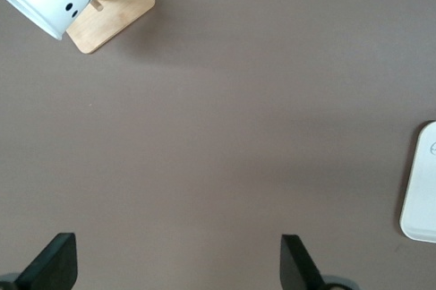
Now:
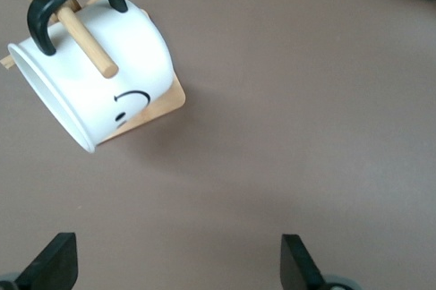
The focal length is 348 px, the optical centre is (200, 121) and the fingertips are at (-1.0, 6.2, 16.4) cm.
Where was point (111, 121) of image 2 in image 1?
[63, 10]
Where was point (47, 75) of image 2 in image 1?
out of view
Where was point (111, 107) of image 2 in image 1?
out of view
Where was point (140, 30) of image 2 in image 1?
out of view
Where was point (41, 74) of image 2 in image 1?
out of view
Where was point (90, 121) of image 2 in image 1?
[44, 13]
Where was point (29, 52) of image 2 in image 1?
out of view
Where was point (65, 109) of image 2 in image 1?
[29, 9]
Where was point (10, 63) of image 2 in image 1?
out of view
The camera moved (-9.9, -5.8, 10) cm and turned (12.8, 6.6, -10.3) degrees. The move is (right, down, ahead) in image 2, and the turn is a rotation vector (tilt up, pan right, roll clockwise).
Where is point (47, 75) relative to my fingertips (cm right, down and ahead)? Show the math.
Match in image 1: out of view, so can't triangulate
Depth: about 21.3 cm
Right of the camera = (x - centre x) * depth / focal length = (47 - 200) * 21.3 / 348 = -9.4 cm
Down from the camera = (y - centre y) * depth / focal length = (75 - 121) * 21.3 / 348 = -2.8 cm
From the fingertips = (right, down, depth) - fingertips = (-9.4, -2.8, 21.3) - (-1.0, 6.2, 16.4) = (-8.4, -9.0, 4.9) cm
Between the fingers? no
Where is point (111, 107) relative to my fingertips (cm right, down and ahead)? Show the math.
Match in image 1: out of view, so can't triangulate
Depth: about 23.5 cm
Right of the camera = (x - centre x) * depth / focal length = (111 - 200) * 23.5 / 348 = -6.0 cm
Down from the camera = (y - centre y) * depth / focal length = (107 - 121) * 23.5 / 348 = -0.9 cm
From the fingertips = (right, down, depth) - fingertips = (-6.0, -0.9, 23.5) - (-1.0, 6.2, 16.4) = (-5.0, -7.1, 7.1) cm
Between the fingers? no
